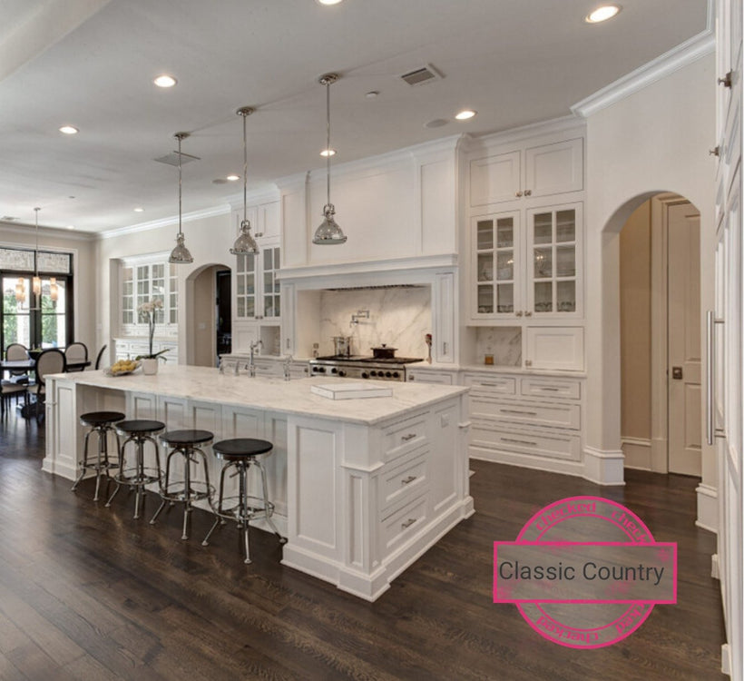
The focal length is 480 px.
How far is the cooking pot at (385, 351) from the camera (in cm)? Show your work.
Edge pixels: (371, 349), (397, 349)
Physical size ≈ 28.7 cm
Size in the image = 397 − 371 = 26 px
Distance from the camera = focal length × physical size / size in the image = 480 × 28.7 / 26 = 529.8 cm
